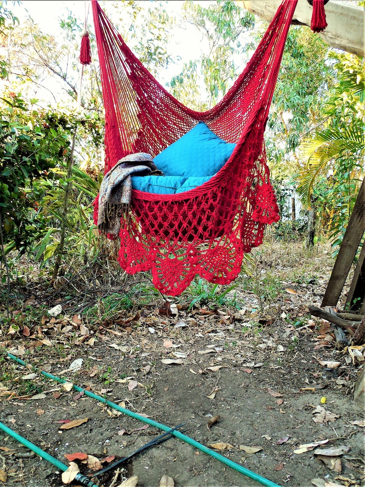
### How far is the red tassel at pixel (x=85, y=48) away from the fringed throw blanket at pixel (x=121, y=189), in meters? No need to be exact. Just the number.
1.0

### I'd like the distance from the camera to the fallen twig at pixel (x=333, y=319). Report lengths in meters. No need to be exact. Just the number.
3.0

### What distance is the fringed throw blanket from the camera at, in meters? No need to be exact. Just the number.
2.6

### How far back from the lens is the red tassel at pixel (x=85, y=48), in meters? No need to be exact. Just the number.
2.9

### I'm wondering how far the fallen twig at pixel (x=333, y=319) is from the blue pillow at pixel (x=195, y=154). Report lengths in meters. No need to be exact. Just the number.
1.3

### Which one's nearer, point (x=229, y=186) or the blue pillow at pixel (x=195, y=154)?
point (x=229, y=186)

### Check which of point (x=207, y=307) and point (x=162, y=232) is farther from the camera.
point (x=207, y=307)

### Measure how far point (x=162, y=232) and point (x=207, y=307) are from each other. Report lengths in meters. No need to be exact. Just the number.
1.2

